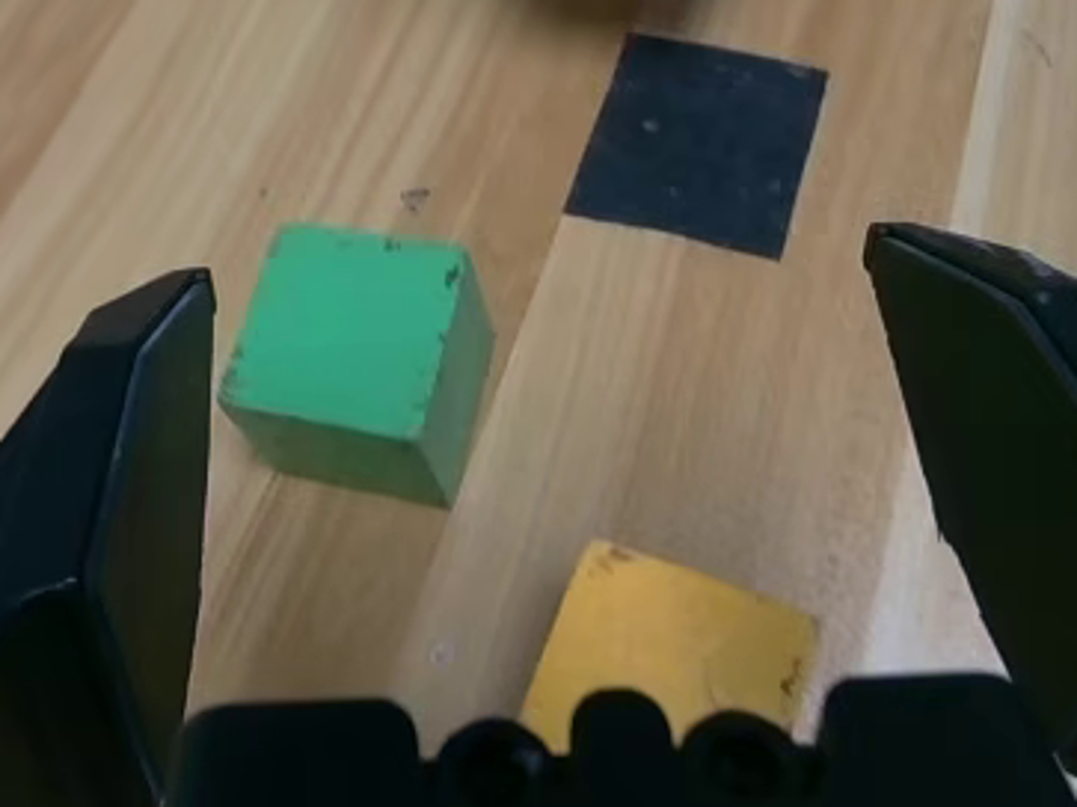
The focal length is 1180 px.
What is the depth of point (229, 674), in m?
0.230
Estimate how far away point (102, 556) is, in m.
0.077
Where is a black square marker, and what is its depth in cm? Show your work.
Location: (707, 129)
Edges: (597, 119), (802, 167)
Size in pixels = sqrt((802 - 597)^2 + (167 - 119)^2) = 211 px
Actual size: about 4.7 cm
Depth = focal length * actual size / size in pixels = 1180 * 4.7 / 211 = 26.3 cm
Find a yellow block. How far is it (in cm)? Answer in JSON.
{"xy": [654, 627], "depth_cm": 18.6}
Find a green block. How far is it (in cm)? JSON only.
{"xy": [363, 351], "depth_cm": 21.1}
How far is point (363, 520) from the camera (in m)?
0.240
